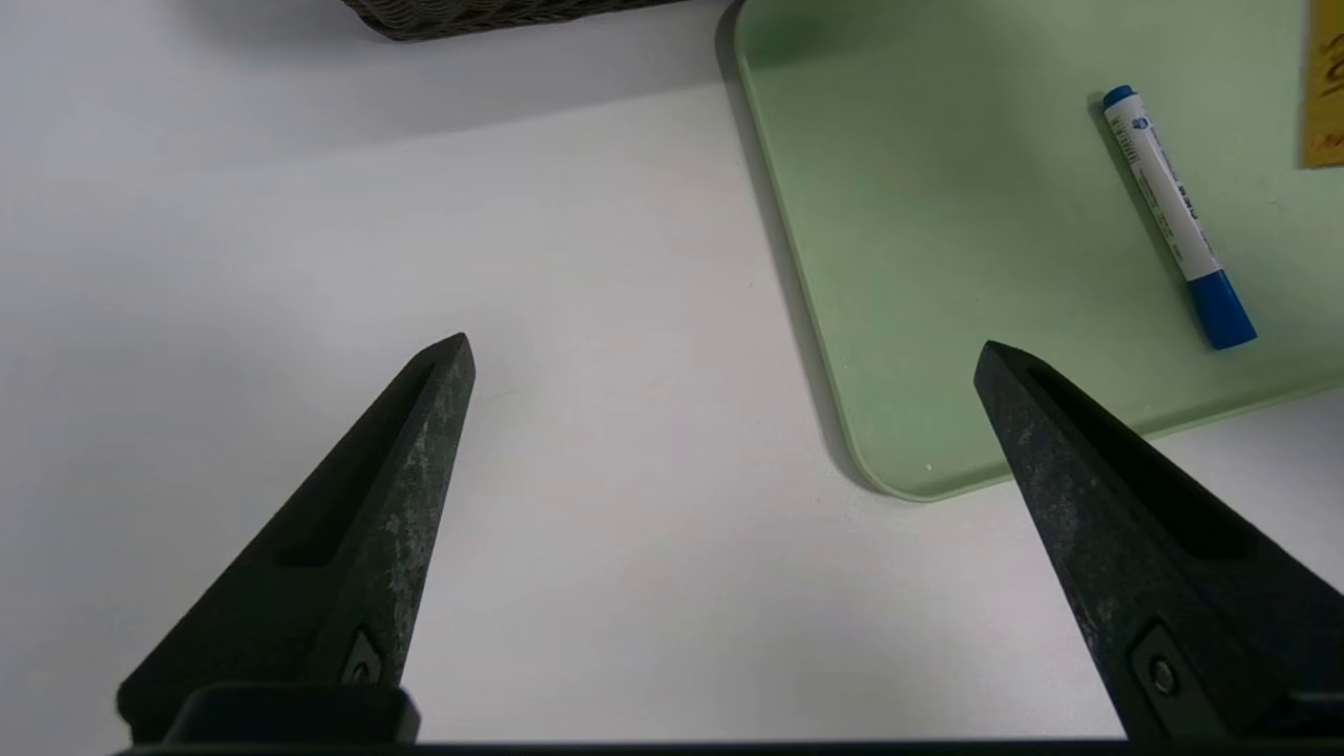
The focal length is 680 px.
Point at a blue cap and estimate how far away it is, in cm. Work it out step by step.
Pixel: (1224, 321)
Edge pixels: (1202, 276), (1237, 345)
Size in the image = sqrt((1237 - 1202)^2 + (345 - 276)^2) = 77 px
Real size: about 3.8 cm
Depth = focal length * real size / size in the image = 680 * 3.8 / 77 = 33.6 cm
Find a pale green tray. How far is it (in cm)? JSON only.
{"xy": [968, 222], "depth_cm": 34.3}
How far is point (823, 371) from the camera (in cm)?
32.4
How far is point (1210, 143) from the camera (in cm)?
36.4
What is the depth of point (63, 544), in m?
0.280
